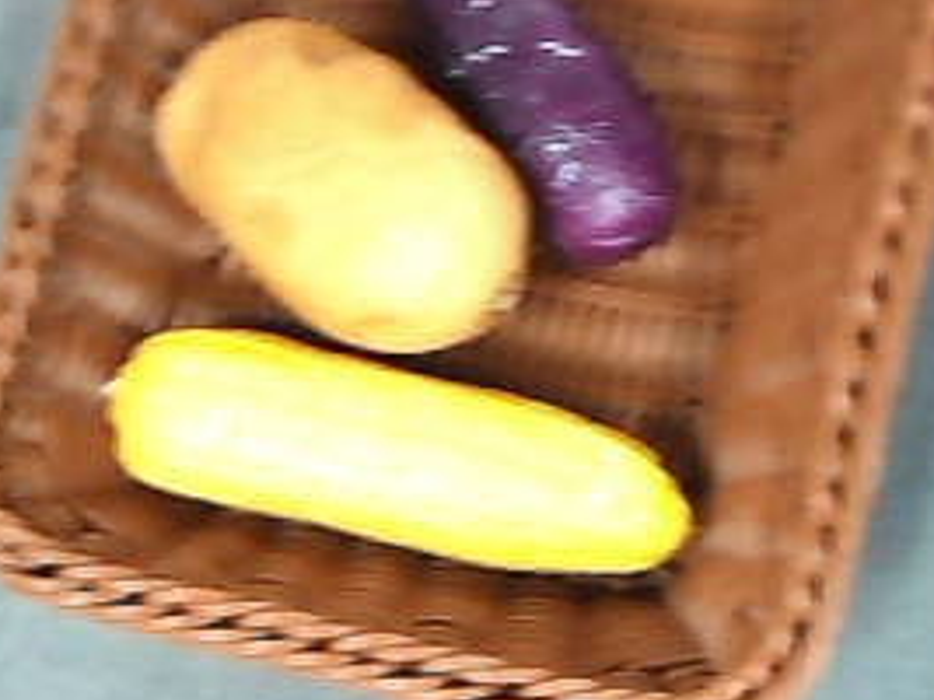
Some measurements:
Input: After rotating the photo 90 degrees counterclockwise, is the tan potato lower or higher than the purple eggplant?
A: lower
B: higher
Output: A
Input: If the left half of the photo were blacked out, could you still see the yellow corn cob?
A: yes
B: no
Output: B
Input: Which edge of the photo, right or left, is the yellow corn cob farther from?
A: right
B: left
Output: A
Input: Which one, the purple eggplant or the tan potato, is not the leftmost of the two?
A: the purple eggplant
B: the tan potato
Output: A
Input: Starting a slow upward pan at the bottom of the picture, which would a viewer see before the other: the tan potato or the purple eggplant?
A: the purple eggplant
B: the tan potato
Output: B
